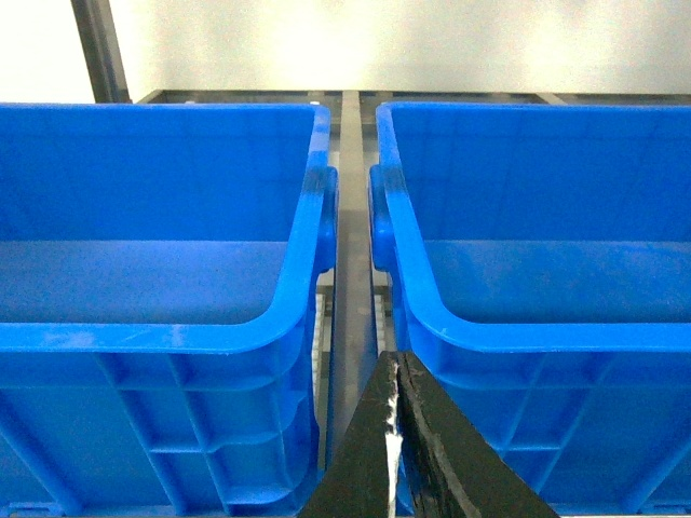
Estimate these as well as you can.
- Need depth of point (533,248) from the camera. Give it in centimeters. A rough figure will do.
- Looks like 50 cm.
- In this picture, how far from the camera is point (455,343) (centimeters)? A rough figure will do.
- That's 16 cm.
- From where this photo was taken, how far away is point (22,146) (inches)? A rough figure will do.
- I'd say 17 in.
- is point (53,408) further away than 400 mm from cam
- Nope.
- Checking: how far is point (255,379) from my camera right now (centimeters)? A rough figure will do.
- It's roughly 18 cm from the lens.
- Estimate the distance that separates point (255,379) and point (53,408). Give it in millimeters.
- Looks like 91 mm.
